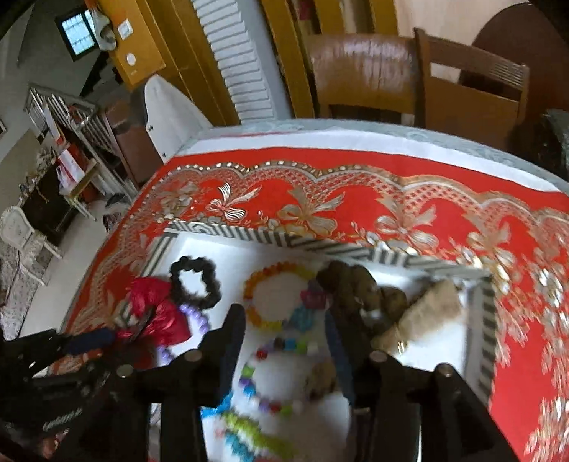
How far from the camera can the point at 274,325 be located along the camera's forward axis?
7.39 inches

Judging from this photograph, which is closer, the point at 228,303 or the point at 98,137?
the point at 228,303

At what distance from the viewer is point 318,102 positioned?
2.443 ft

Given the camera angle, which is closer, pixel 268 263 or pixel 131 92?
pixel 268 263

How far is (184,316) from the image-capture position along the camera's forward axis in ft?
0.67

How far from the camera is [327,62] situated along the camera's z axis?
0.62 m

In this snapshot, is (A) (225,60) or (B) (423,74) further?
(A) (225,60)

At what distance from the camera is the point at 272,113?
93.1 cm

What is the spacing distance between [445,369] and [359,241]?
170 mm

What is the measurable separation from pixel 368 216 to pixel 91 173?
2.63m

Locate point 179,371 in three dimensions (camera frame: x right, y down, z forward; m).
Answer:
(-0.037, 0.048, 0.065)

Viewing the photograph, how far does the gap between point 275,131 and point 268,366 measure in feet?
1.22

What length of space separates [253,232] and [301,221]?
0.205 feet

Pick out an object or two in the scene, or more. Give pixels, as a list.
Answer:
- orange bead bracelet [270,296]

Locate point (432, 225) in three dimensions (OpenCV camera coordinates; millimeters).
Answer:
(158, -9, 214)

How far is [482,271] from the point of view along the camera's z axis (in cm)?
13.8

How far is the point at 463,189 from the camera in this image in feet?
0.76

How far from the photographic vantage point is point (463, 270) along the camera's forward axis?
0.480 feet
